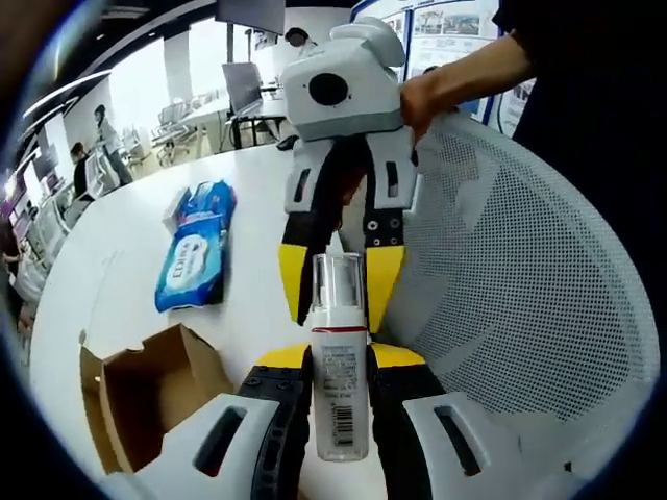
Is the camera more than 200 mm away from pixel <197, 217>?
Yes
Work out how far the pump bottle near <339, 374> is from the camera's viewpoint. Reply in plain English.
From where the picture was taken, the pump bottle near <339, 374> is about 93 mm away.
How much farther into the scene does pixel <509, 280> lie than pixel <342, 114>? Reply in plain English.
Seen from the camera, pixel <509, 280> lies further off than pixel <342, 114> by about 32 mm.
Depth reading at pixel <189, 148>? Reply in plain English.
The estimated depth of pixel <189, 148> from the camera is 2725 mm.
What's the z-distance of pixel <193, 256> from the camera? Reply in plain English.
Along the camera's viewing axis, pixel <193, 256> is 293 mm out.
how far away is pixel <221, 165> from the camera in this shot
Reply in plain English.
The picture puts pixel <221, 165> at a depth of 597 mm.
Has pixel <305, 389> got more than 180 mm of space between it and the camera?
No
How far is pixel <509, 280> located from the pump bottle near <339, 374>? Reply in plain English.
Measured in 3D, the distance from pixel <509, 280> to the pump bottle near <339, 374> is 159 mm.
